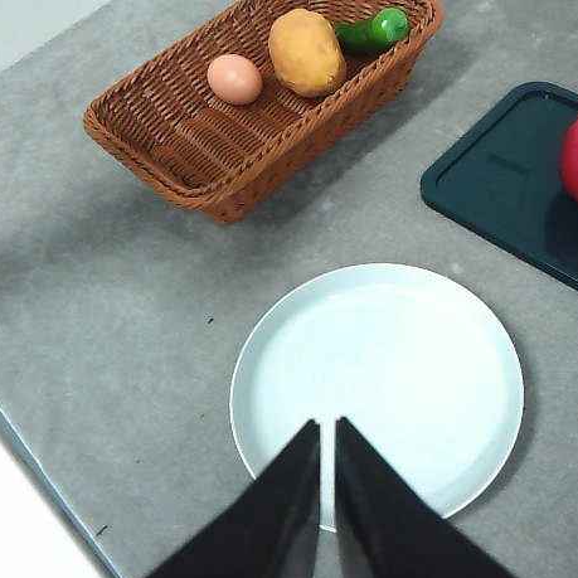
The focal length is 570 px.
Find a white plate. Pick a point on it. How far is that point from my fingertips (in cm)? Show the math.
Where the fingertips would meet: pixel (329, 437), depth ~ 12.3 cm
White plate: pixel (388, 346), depth ~ 38.9 cm
Ahead = object depth - fingertip depth = 38.9 - 12.3 = 26.6 cm
Right of the fingertips ~ 4.3 cm
Down from the fingertips ~ 0.2 cm
Total distance = sqrt(ahead**2 + right**2 + down**2) = sqrt(26.6**2 + 4.3**2 + 0.2**2) = 26.9 cm
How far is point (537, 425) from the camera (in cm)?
34.5
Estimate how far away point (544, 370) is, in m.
0.362
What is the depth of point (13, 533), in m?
0.373
